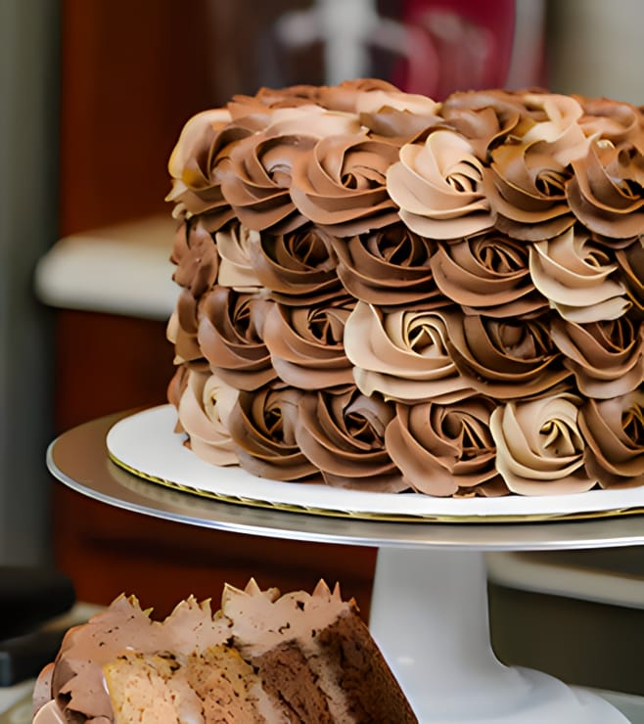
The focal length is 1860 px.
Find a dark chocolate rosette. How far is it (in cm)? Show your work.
Pixel: (276, 165)
Edges: (237, 217), (320, 108)
Apparent size = √((320 − 237)² + (217 − 108)²) = 137 px
True size ≈ 4.9 cm
Depth = focal length × true size / apparent size = 1860 × 4.9 / 137 = 66.5 cm
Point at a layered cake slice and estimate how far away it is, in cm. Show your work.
Pixel: (222, 663)
Edges: (43, 669), (384, 660)
Apparent size = √((384 − 43)² + (669 − 660)²) = 341 px
True size ≈ 12.7 cm
Depth = focal length × true size / apparent size = 1860 × 12.7 / 341 = 69.3 cm
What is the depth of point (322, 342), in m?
0.652
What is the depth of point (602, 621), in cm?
93.7
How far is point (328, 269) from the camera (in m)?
0.654
